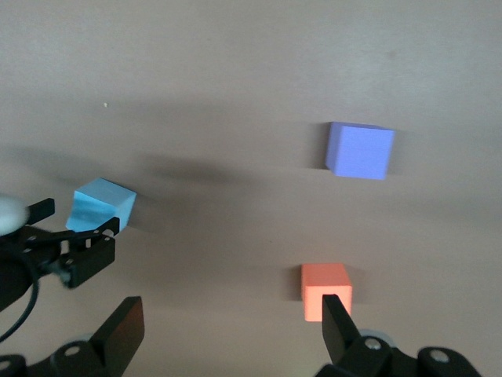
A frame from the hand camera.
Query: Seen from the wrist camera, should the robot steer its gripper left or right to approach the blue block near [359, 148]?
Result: right
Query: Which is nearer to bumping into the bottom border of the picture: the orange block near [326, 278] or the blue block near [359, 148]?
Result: the orange block
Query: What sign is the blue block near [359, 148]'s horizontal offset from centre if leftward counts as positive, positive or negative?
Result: negative
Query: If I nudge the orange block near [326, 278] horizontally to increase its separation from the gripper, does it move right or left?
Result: right
